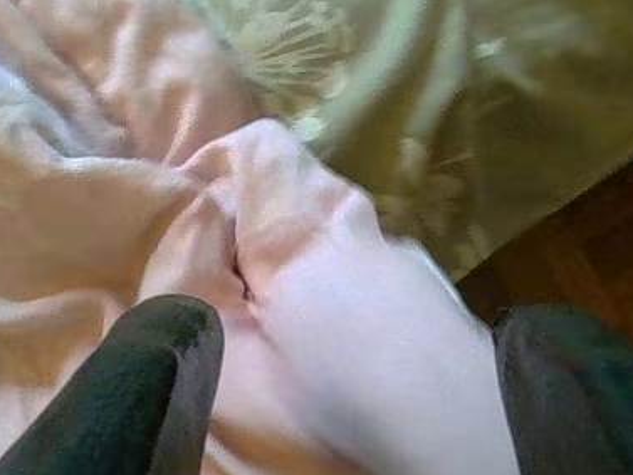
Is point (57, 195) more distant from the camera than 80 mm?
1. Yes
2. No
1.
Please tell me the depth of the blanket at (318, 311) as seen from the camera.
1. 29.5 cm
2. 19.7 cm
2.
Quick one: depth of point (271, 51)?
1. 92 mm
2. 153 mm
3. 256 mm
3.
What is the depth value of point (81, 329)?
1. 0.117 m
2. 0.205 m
2.
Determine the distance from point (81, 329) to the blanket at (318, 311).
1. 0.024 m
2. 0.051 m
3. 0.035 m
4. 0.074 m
4.
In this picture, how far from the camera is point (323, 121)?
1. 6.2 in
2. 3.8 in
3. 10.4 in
3.
